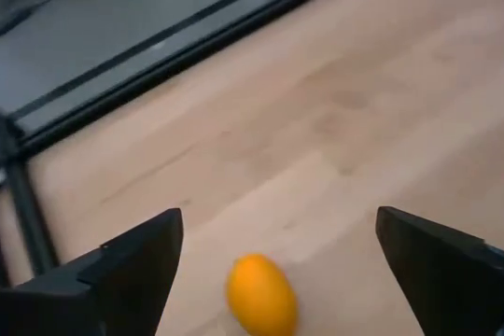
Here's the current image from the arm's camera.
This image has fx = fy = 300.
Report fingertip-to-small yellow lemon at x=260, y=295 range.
6in
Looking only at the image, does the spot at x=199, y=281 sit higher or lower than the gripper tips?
lower
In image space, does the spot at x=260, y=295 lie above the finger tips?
no
